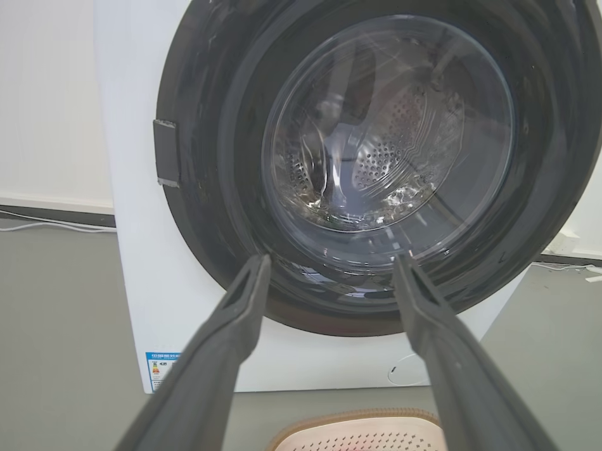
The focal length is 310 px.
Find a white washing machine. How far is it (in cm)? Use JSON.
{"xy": [343, 133], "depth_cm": 35.5}
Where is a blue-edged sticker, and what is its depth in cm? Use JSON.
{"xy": [160, 360], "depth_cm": 44.6}
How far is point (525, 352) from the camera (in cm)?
72.3
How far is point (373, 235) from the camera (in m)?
0.421
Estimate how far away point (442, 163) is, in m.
0.397
